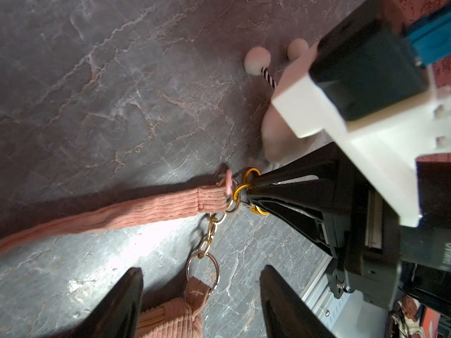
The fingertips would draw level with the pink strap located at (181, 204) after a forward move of 6 cm.
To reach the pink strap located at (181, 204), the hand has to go left.
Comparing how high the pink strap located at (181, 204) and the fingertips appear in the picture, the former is higher.
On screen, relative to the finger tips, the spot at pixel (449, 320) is lower.
